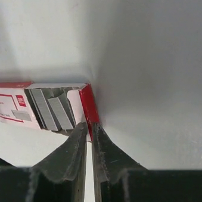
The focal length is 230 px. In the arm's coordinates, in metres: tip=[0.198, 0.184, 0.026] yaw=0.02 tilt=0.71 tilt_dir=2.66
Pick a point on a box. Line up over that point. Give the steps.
Box: pixel (11, 101)
Where the gripper would land: (89, 125)
Error right in the image: about -0.080 m
Error up in the image: about -0.010 m, after correcting for the viewing angle (in raw pixels, the point is above the landing spot)
Image right, in the arm's axes = (cos(yaw), sin(yaw)) = (cos(0.02), sin(0.02)) = (1.000, 0.020)
Image up, in the arm's axes = (-sin(yaw), cos(yaw)) = (-0.020, 1.000)
Move = error right * image right + error up * image up = -0.080 * (1.000, 0.020) + (-0.010) * (-0.020, 1.000) = (-0.080, -0.012) m
Goal = tip + move = (0.198, 0.184) + (-0.080, -0.012) = (0.118, 0.172) m
Length of the move = sqrt((-0.080)^2 + (-0.012)^2) = 0.081 m
Lined up to begin with (within 0.02 m)? 0.081 >= 0.02, so no
